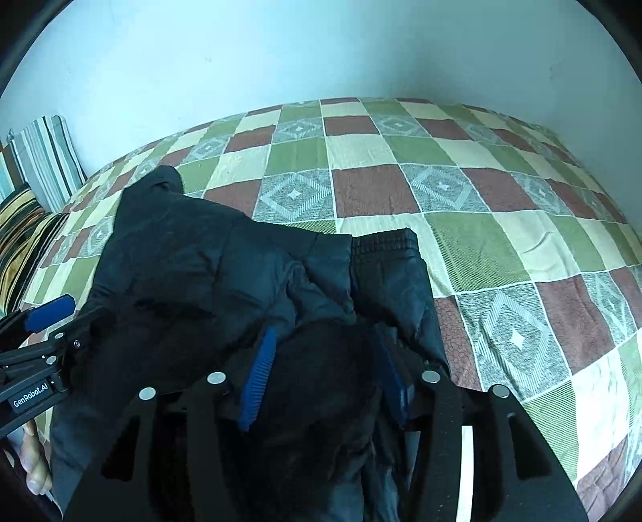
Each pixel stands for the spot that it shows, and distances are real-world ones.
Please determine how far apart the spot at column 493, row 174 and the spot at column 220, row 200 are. 415 mm
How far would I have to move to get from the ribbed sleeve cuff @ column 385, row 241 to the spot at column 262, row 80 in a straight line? 644 mm
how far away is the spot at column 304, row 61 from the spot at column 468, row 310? 669 mm
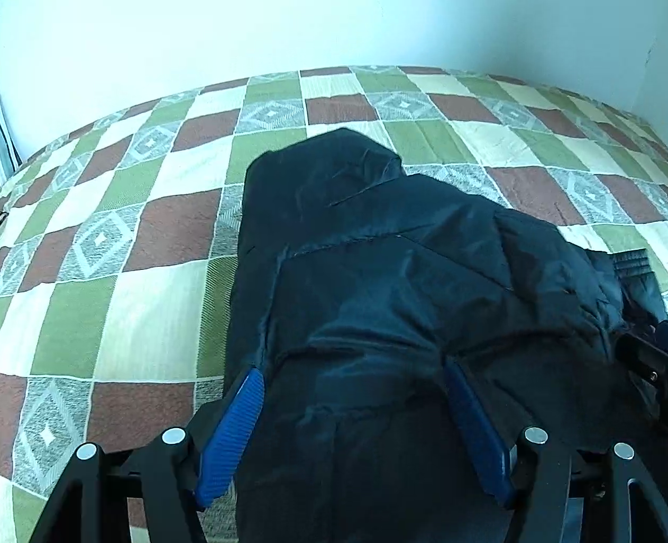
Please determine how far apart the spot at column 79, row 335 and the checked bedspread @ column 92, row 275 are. 69 mm
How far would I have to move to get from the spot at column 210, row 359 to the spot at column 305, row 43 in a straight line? 617 mm
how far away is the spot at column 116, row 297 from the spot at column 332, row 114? 356 mm
